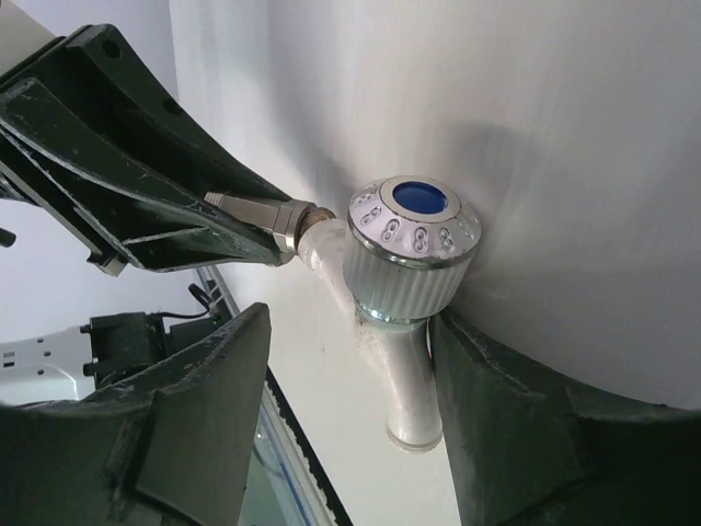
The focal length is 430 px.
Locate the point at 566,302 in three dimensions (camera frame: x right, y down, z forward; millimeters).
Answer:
(54, 10, 107)

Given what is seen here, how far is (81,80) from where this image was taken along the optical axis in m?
0.189

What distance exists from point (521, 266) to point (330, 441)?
204 millimetres

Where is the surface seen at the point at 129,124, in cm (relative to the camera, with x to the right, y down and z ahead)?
(-10.9, -6.7, 20.6)

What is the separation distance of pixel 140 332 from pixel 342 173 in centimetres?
35.7

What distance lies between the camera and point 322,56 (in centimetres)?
20.3

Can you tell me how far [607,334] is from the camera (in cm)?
9.9

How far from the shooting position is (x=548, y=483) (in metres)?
0.063

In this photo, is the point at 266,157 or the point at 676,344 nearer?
the point at 676,344

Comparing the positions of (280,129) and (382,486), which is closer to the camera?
(382,486)

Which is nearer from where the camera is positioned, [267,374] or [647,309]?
[647,309]

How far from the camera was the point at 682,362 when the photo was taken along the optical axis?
0.086 meters

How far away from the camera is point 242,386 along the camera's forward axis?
10.8cm

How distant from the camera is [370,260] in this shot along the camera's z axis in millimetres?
117

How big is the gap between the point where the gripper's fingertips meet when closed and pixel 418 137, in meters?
0.065

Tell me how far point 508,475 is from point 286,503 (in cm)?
38.4

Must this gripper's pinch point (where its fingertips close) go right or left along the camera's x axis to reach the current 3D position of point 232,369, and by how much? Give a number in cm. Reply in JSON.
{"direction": "left", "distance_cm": 2.6}

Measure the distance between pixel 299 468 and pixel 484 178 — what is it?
12.13 inches

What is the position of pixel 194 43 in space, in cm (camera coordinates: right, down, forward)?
(-17.4, -24.0, 46.4)

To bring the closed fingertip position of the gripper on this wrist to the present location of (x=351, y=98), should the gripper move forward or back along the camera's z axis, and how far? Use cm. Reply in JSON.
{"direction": "forward", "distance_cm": 3.7}

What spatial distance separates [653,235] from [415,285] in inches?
2.15

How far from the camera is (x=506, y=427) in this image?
0.076 meters

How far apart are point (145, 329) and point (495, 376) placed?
458 millimetres

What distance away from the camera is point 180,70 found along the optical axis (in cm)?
57.9

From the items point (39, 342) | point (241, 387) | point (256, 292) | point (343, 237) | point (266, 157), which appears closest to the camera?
point (241, 387)

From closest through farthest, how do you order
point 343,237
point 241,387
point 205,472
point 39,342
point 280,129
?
point 205,472, point 241,387, point 343,237, point 280,129, point 39,342

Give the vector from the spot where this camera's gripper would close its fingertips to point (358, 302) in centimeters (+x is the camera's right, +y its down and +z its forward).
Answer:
(0.3, -0.4, -1.4)
